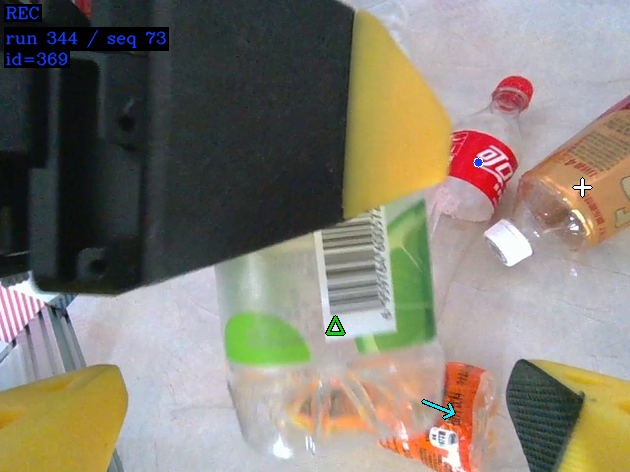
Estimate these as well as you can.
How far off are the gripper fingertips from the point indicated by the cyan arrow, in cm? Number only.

14.9

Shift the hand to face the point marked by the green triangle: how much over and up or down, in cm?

0.4 right and 1.7 up

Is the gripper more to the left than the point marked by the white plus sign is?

Yes.

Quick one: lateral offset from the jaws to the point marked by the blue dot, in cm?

12.4 right

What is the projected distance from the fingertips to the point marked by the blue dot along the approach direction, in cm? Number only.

21.7

